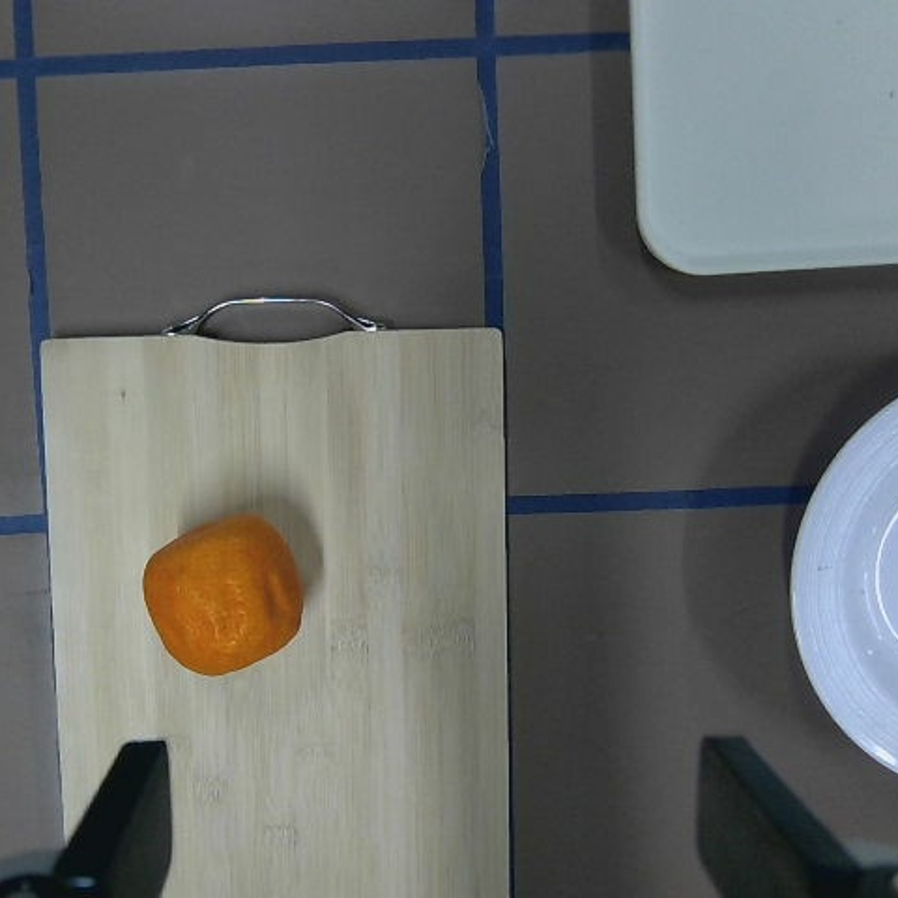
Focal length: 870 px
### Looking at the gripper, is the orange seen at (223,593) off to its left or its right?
left

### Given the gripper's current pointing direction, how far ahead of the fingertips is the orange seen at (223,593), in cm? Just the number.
23.0

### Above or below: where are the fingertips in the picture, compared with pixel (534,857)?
above

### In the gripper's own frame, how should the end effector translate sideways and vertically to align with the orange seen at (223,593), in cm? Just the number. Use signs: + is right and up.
-7.4, -3.1

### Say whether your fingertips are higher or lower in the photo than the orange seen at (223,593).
lower

